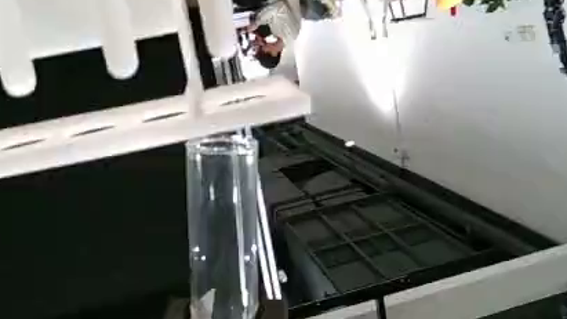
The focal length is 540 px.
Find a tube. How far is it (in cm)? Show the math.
Position in the image: (222, 162)
Opposite edges: (192, 305), (255, 305)
Size in the image = 255 − 192 = 63 px
Actual size ≈ 1.7 cm
Depth = focal length × actual size / size in the image = 540 × 1.7 / 63 = 14.6 cm
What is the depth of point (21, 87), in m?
0.145
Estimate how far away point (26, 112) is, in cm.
132.2
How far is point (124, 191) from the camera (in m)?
1.399
